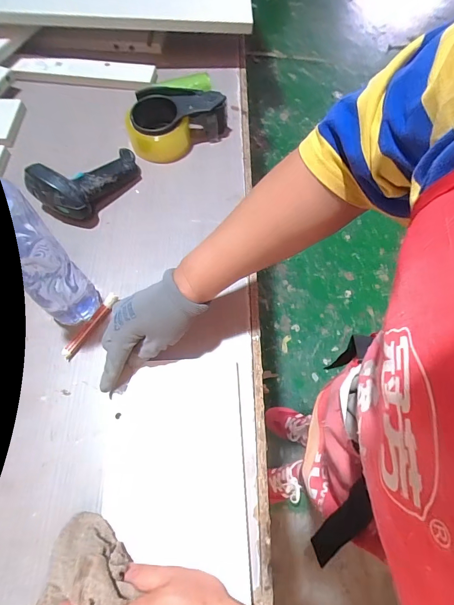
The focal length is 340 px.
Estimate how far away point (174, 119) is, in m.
0.530
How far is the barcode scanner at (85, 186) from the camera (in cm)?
50.9
